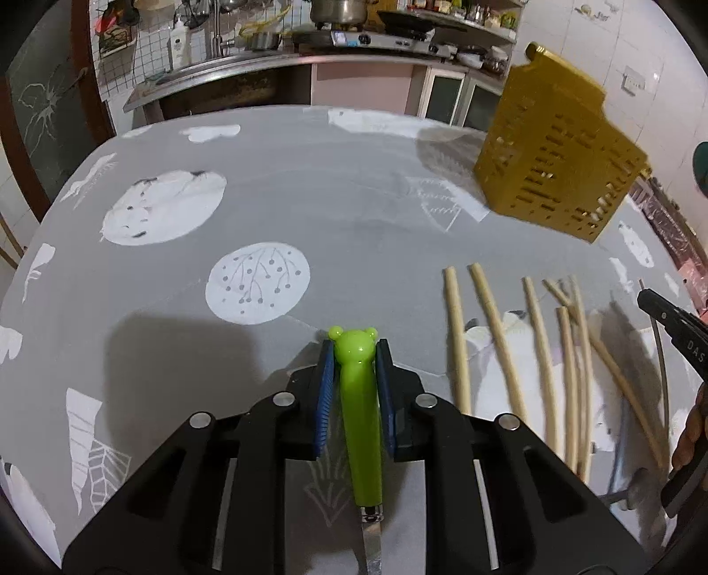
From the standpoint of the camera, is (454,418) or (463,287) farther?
(463,287)

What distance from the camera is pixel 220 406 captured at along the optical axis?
0.11m

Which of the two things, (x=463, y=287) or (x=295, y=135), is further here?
(x=295, y=135)

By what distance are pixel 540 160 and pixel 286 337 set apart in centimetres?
22.6

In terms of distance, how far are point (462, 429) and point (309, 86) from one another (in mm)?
1028

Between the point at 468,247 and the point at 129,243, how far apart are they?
0.25 metres

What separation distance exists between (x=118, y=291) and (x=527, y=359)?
261 mm

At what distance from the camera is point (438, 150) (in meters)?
0.26

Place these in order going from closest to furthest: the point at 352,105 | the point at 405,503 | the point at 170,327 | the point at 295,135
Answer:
the point at 405,503, the point at 170,327, the point at 295,135, the point at 352,105

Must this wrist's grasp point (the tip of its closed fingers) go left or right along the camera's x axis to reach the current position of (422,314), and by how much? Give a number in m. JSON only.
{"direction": "right", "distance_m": 0.038}

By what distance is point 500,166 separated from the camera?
20.3 centimetres

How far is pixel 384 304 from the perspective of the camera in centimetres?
14.9

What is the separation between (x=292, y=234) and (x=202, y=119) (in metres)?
0.27

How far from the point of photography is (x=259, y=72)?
0.68 meters

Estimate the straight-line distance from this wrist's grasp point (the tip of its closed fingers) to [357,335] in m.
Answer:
0.02

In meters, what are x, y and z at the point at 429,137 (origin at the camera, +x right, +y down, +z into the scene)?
(0.086, -0.167, 0.276)

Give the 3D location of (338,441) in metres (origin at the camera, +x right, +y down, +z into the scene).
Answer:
(-0.007, 0.069, 0.105)

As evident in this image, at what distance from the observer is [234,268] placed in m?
0.15

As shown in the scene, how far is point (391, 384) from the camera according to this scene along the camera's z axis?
3.30 inches

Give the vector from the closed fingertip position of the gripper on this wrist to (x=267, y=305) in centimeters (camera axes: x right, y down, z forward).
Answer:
(-4.6, -2.2, 0.9)

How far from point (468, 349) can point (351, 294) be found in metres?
0.07

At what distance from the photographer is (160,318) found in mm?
126

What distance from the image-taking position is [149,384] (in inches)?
4.09

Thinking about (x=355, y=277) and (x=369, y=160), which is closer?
(x=355, y=277)

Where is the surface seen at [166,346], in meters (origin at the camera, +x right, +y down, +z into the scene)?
(-0.100, 0.034, 0.118)

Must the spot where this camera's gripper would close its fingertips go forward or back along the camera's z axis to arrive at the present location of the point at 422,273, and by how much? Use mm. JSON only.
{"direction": "forward", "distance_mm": 34}

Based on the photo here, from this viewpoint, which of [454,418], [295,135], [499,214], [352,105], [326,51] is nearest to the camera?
[454,418]
